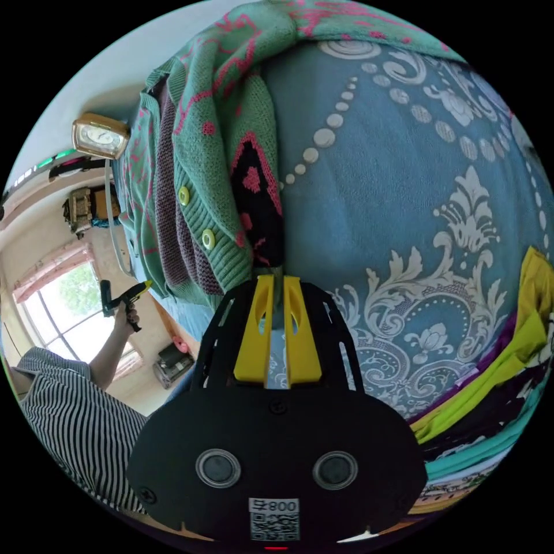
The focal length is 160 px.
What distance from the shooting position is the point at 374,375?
20.1cm

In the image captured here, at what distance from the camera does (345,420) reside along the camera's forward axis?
39 millimetres

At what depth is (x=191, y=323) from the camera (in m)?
0.538

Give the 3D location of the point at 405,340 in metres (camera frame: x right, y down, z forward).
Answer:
(0.157, 0.073, 0.158)

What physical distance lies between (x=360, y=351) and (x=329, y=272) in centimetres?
12.5

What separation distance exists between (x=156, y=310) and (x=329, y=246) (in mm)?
4507

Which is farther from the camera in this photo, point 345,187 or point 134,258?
point 134,258

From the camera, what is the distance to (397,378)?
0.180 m

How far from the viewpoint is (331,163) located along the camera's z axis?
13.3 cm

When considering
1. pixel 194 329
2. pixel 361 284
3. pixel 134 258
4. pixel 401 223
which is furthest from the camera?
pixel 134 258

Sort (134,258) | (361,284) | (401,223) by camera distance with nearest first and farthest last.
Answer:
1. (401,223)
2. (361,284)
3. (134,258)

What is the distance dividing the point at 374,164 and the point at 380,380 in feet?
0.939

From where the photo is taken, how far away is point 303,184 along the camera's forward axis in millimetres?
158

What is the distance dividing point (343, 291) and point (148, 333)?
469.2 centimetres

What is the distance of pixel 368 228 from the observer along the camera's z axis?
0.141m

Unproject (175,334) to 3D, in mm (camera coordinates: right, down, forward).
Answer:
(-2814, 1439, 3736)

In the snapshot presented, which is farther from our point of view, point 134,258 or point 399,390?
point 134,258

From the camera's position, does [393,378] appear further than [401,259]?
Yes

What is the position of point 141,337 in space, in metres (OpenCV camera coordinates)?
(-3.400, 1.366, 3.001)

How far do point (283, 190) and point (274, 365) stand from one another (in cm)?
32.0

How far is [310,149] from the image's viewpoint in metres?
0.136

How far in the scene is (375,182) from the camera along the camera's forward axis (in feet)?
0.391

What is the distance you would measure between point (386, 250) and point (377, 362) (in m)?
0.160
